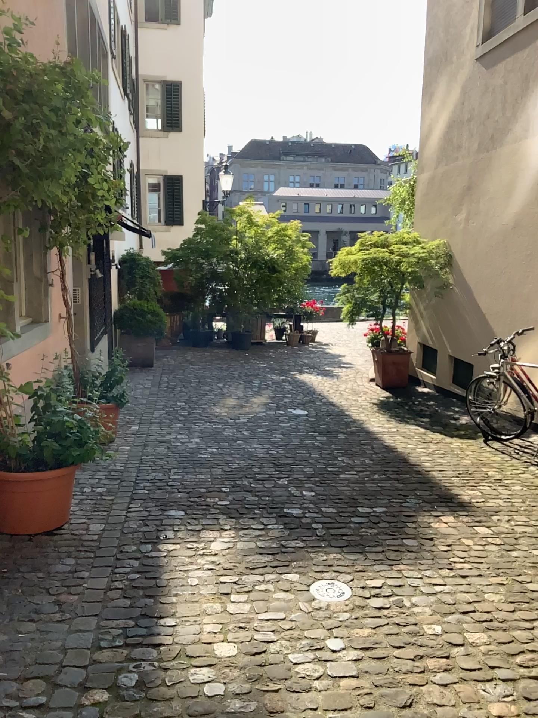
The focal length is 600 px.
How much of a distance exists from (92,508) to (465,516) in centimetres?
232

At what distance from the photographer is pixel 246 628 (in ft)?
7.89

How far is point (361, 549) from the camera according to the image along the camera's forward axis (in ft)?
10.5

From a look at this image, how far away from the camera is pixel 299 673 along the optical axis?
214 cm

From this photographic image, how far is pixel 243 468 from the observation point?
4.58 metres

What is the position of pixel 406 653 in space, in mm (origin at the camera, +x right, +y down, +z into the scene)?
(520, 1131, 2291)

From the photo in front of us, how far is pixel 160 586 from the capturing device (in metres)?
2.73

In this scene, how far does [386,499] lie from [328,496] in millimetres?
395

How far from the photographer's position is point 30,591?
2668mm

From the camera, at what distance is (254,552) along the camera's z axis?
3115 millimetres

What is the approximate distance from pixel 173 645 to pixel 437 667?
0.99 metres

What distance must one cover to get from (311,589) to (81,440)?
1581 mm

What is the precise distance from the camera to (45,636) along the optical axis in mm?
2326

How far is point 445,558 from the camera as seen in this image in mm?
3131

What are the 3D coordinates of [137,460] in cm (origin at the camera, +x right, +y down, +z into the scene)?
(-104, 80, 468)

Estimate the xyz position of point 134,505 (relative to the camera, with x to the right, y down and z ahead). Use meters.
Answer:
(-0.85, 0.92, 3.74)
